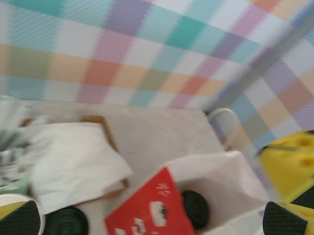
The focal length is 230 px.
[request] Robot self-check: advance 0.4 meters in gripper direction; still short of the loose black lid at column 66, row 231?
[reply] nope
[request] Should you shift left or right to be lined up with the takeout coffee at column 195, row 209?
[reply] right
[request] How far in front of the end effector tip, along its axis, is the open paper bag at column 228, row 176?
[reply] 0.328 meters
